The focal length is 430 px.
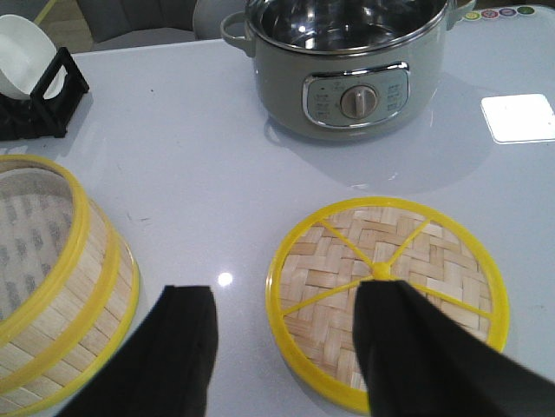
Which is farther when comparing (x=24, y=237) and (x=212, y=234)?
(x=212, y=234)

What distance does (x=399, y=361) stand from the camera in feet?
0.27

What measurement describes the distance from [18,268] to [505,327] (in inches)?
17.10

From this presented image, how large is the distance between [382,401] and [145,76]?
0.72m

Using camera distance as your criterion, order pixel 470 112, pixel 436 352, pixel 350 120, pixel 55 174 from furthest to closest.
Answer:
pixel 470 112, pixel 350 120, pixel 55 174, pixel 436 352

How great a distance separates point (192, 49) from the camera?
0.76 m

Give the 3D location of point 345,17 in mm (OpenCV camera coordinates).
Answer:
(96, -245, 584)

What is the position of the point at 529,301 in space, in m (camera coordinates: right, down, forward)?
(0.240, 0.096, 0.406)

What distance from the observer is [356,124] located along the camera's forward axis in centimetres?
50.4

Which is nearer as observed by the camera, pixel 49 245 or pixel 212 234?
pixel 49 245

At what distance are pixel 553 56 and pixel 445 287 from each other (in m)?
0.45

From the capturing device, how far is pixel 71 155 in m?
0.62

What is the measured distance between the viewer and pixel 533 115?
1.820 ft

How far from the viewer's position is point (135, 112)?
66.7 centimetres

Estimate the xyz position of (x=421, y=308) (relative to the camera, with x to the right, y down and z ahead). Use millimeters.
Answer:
(32, 24, 95)

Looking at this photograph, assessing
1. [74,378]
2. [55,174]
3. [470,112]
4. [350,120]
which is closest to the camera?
[74,378]

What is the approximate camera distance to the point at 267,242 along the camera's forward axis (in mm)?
484

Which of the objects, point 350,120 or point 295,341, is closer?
point 295,341

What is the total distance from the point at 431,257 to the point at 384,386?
0.35 metres

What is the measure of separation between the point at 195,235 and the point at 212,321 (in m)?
0.40

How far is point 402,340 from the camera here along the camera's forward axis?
89mm

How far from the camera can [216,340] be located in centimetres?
11.2

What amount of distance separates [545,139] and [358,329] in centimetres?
53.3
